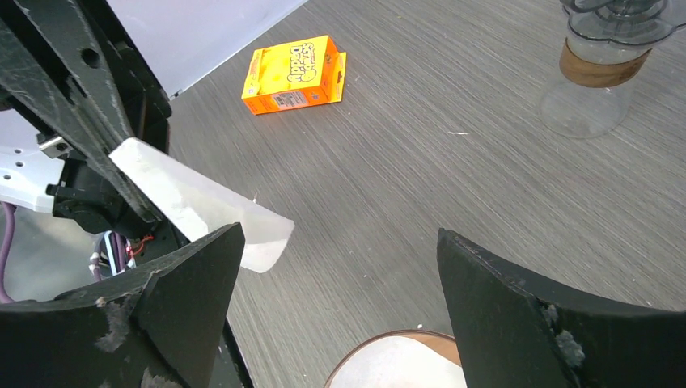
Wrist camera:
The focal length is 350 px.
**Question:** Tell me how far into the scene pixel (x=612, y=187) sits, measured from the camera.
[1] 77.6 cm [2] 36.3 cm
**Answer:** 2

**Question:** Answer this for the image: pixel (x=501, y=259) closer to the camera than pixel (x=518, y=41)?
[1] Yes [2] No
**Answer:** 1

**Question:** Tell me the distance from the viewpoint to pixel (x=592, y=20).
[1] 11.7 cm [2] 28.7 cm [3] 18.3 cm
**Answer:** 2

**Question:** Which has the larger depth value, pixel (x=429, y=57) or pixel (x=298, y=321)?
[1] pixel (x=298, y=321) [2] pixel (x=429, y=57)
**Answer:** 2

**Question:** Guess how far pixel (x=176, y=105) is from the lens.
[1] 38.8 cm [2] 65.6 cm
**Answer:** 2

